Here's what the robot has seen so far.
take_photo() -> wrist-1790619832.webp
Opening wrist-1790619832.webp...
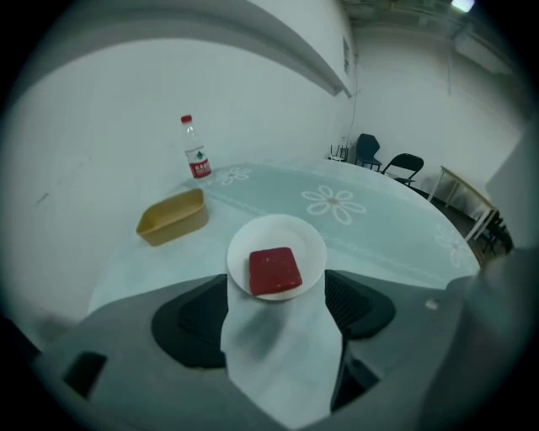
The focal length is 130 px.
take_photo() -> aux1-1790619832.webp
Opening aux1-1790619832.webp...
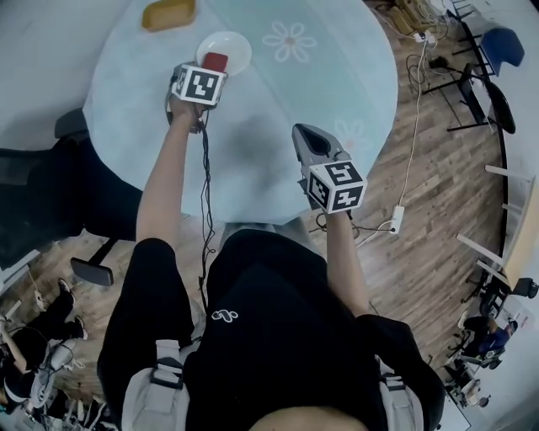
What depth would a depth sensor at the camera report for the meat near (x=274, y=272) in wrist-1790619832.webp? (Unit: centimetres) 15.0
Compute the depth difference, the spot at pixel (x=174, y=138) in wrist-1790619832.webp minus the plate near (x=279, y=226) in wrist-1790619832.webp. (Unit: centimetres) 11.3
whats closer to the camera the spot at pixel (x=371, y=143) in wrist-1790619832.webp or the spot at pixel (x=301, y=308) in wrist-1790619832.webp spot at pixel (x=301, y=308) in wrist-1790619832.webp
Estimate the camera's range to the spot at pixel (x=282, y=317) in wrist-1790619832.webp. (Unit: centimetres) 12.6
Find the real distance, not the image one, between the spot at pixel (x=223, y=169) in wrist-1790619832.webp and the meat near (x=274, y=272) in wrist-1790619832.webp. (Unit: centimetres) 49.2
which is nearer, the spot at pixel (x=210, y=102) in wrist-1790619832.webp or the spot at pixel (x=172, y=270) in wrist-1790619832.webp spot at pixel (x=172, y=270) in wrist-1790619832.webp
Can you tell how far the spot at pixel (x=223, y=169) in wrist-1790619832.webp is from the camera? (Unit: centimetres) 50.9
